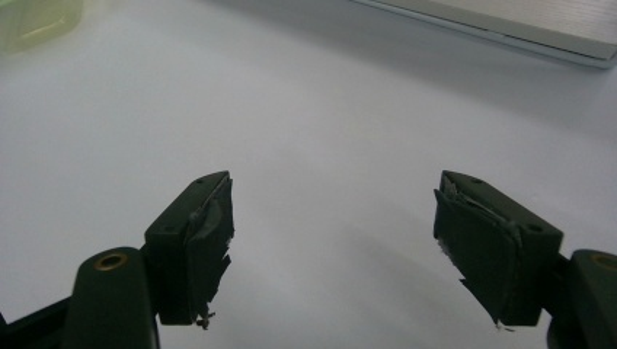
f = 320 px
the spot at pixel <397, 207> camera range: 159 mm
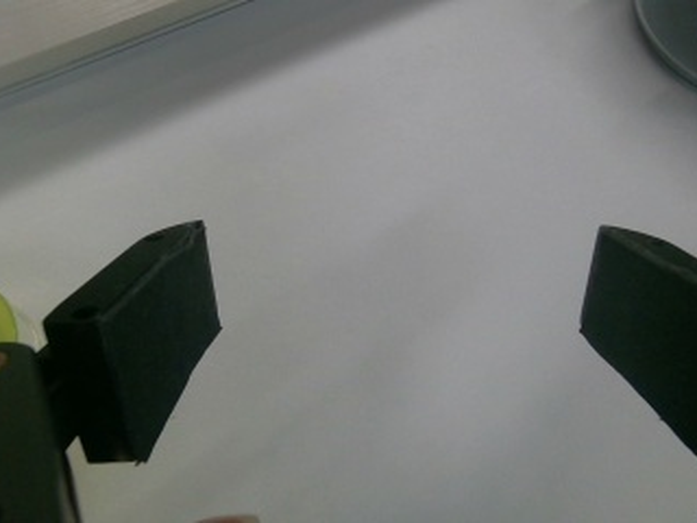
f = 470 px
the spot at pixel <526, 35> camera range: 253 mm
